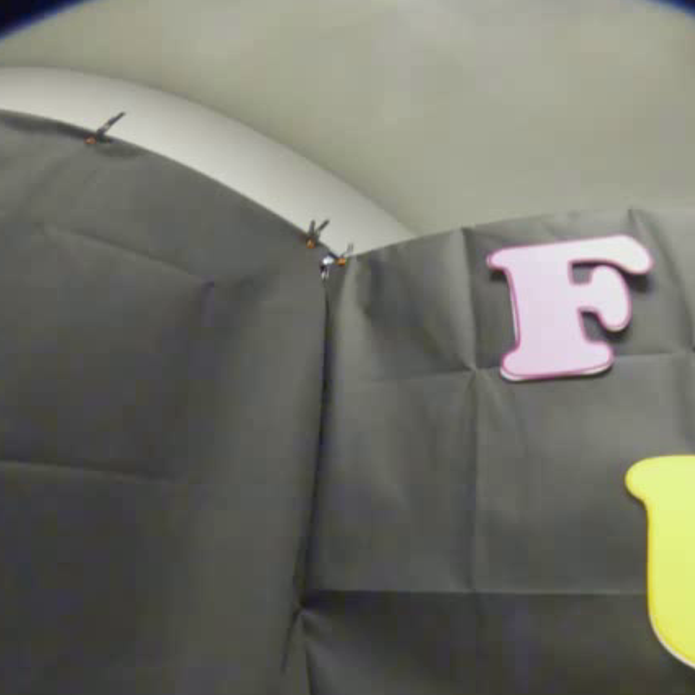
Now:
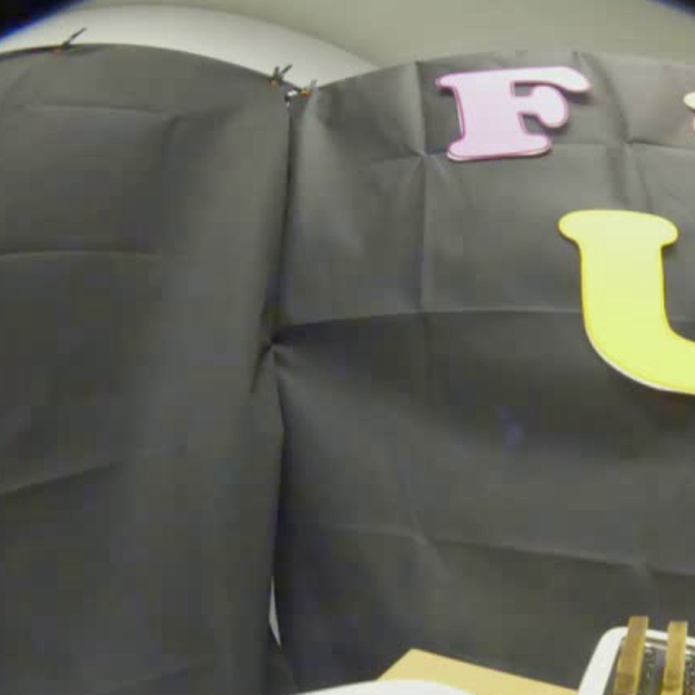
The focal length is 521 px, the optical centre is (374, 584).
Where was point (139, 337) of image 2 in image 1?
[163, 594]
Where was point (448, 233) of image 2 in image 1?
[503, 487]
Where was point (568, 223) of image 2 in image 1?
[635, 476]
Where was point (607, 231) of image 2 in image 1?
[676, 485]
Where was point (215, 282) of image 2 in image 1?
[245, 530]
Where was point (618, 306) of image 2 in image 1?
[685, 584]
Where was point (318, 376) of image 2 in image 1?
[350, 651]
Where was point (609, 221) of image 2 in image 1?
[678, 471]
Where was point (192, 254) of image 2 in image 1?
[222, 494]
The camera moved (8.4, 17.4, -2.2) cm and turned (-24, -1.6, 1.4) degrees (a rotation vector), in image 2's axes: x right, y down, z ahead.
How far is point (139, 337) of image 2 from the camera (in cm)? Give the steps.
Match in image 1: (163, 594)
Lens distortion: too large to triangulate
Depth by eye ≈ 66.9 cm
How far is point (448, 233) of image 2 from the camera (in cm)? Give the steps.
Match in image 1: (503, 487)
Lens distortion: too large to triangulate
Depth by eye ≈ 64.3 cm
